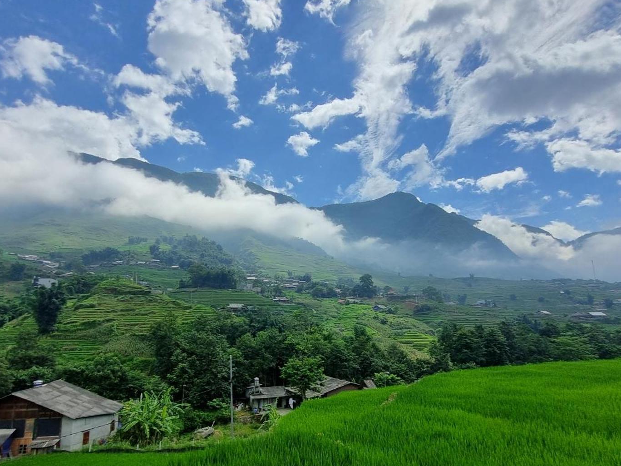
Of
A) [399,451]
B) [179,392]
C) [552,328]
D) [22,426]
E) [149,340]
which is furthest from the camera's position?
[552,328]

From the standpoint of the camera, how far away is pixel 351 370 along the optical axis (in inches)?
2090

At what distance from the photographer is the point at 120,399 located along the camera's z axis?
37175mm

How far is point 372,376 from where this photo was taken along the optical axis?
53.6 meters

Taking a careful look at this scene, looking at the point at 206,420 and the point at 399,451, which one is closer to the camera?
the point at 399,451

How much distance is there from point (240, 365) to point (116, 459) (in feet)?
111

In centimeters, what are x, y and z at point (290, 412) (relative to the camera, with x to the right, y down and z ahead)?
(-61, 544, 957)

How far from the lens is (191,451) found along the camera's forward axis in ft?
16.6

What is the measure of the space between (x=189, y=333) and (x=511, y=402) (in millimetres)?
48838

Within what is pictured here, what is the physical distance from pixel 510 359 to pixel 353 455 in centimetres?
5997

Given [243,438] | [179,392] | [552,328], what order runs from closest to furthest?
[243,438]
[179,392]
[552,328]

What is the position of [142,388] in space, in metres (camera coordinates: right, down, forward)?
(-19.99, 18.89, 38.13)

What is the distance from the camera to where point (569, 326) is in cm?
7306

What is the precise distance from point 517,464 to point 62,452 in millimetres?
29242

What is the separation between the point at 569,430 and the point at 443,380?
824cm

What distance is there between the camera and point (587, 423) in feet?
20.6

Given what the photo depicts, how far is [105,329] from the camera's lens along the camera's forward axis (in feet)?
199

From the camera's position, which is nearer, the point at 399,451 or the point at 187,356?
the point at 399,451

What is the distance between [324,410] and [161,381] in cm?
3944

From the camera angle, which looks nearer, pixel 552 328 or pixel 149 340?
pixel 149 340

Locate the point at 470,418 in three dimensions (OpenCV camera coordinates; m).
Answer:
(3.26, 3.90, 6.71)

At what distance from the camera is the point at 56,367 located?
3855 centimetres

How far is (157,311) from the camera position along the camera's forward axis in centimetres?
7596
